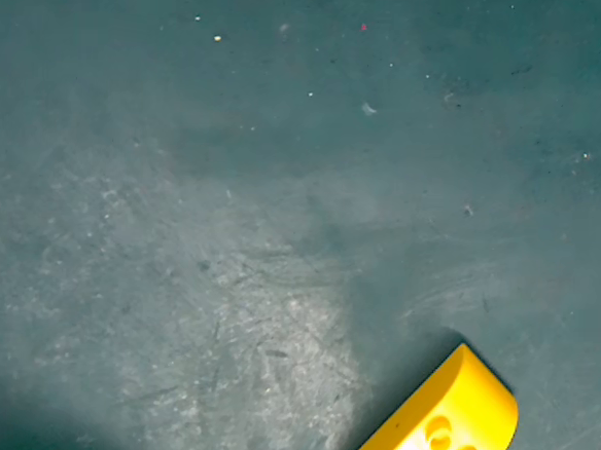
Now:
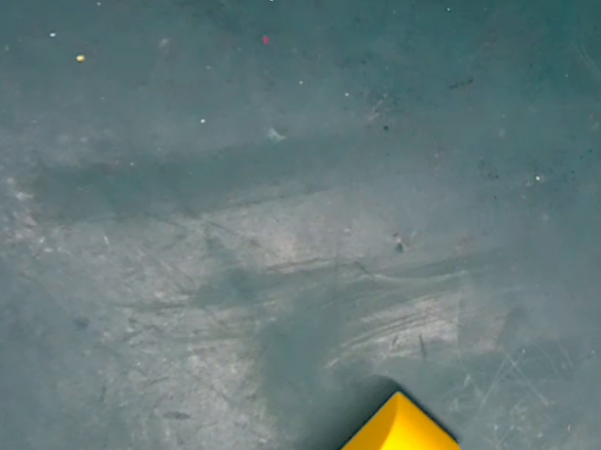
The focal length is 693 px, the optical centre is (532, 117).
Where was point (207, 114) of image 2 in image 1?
[314, 89]
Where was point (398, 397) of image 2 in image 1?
[463, 347]
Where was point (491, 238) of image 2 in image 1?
[545, 208]
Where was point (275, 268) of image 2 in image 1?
[363, 225]
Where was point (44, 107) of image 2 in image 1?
[187, 78]
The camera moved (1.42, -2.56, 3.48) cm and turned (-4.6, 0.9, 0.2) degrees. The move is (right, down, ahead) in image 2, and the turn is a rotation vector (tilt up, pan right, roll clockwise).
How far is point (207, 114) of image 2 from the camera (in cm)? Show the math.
Same point in image 1: (314, 89)
Lens distortion: small
Without the rotation = (314, 89) rotated by (4.6, -0.9, -0.2) degrees = (300, 33)
Disparity in x = 300 − 207 = 93 px
Pixels from centre = 300 − 532 = -232 px
Depth = (focal length × move right − pixels from centre × move ahead) / disparity = (693 × 1.42 − (-232) × 3.48) / 93 = (984.06 − (-807.36)) / 93 = 1791.42 / 93 = 19.3 cm
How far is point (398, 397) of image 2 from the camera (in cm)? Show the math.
Same point in image 1: (463, 347)
Lens distortion: small, but non-square pixels can throw off triangulation
Estimated depth ≈ 22.0 cm
